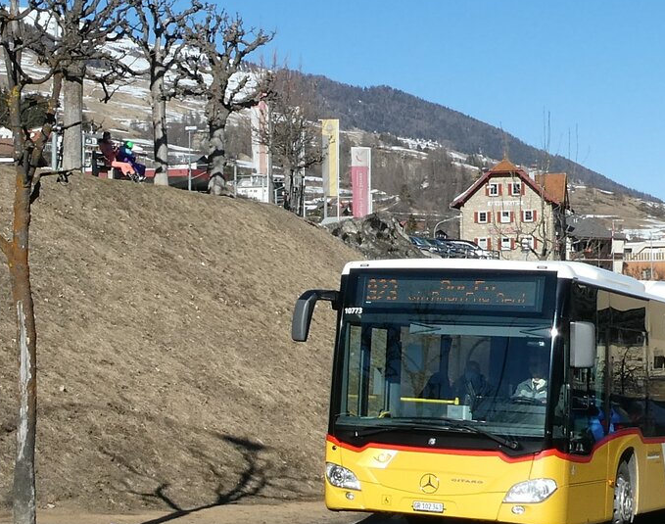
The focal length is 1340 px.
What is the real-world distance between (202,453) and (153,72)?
21475 mm

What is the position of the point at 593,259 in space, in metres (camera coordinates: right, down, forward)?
(12.69, -0.14, 65.14)

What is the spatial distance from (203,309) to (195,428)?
7.02 metres

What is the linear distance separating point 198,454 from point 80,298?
5.71m

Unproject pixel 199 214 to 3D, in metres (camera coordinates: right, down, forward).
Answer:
(-3.56, -1.26, 35.88)

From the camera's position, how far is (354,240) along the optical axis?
161 ft

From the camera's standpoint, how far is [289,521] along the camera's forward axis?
17.2 m

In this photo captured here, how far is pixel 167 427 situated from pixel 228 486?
74.2 inches

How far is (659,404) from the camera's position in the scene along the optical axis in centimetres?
1647

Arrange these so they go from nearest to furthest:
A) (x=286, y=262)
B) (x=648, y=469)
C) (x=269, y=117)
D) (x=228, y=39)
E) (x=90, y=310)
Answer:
(x=648, y=469) → (x=90, y=310) → (x=286, y=262) → (x=228, y=39) → (x=269, y=117)

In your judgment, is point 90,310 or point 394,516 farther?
point 90,310

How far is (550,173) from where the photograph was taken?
146ft

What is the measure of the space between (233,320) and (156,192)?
23.3 ft

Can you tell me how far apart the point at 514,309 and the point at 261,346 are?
15692mm

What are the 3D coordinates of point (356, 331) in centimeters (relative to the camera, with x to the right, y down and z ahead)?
(25, 74, 1427)

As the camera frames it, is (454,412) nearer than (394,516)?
Yes

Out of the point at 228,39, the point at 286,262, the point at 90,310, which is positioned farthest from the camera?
the point at 228,39

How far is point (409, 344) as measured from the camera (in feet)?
45.7

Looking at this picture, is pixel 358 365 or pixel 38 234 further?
pixel 38 234

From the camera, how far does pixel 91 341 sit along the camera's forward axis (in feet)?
78.1

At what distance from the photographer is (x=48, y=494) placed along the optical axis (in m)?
17.3

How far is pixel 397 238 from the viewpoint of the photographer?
53115 millimetres

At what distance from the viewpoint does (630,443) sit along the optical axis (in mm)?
15260
